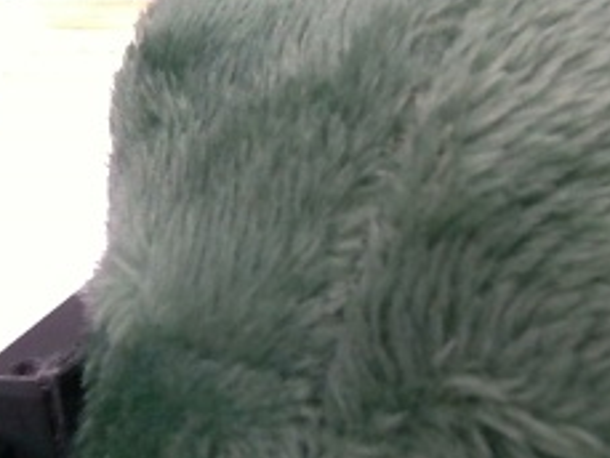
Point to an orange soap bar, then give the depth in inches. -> not in view
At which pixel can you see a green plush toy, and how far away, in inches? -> (499, 254), 2.0in
